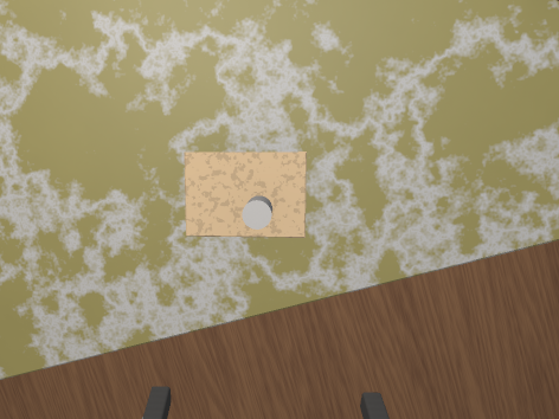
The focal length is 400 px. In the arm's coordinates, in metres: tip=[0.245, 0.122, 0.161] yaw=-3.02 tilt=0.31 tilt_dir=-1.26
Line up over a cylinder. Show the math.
Cylinder: pixel (257, 212)
Where the gripper would land: (273, 243)
Offset right in the image ≈ -0.009 m
Offset up in the image ≈ 0.043 m
Image right, in the arm's axes = (cos(yaw), sin(yaw)) = (cos(-3.02), sin(-3.02)) = (-0.993, -0.121)
Image up, in the arm's axes = (-sin(yaw), cos(yaw)) = (0.121, -0.993)
Move = offset right × image right + offset up × image up = -0.009 × (-0.993, -0.121) + 0.043 × (0.121, -0.993) = (0.014, -0.042) m
Goal = tip + move = (0.245, 0.122) + (0.014, -0.042) = (0.259, 0.080) m
Distance to move = √(0.014² + (-0.042)²) = 0.044 m
Already lined up (within 0.02 m)? 0.044 ≥ 0.02, so no
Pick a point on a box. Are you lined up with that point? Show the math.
Box: pixel (242, 181)
Where the gripper would land: (273, 243)
Offset right in the image ≈ -0.022 m
Offset up in the image ≈ 0.060 m
Image right, in the arm's axes = (cos(yaw), sin(yaw)) = (cos(-3.02), sin(-3.02)) = (-0.993, -0.121)
Image up, in the arm's axes = (-sin(yaw), cos(yaw)) = (0.121, -0.993)
Move = offset right × image right + offset up × image up = -0.022 × (-0.993, -0.121) + 0.060 × (0.121, -0.993) = (0.029, -0.057) m
Goal = tip + move = (0.245, 0.122) + (0.029, -0.057) = (0.274, 0.065) m
Distance to move = √(0.029² + (-0.057)²) = 0.064 m
Lined up (within 0.02 m)? 0.064 ≥ 0.02, so no
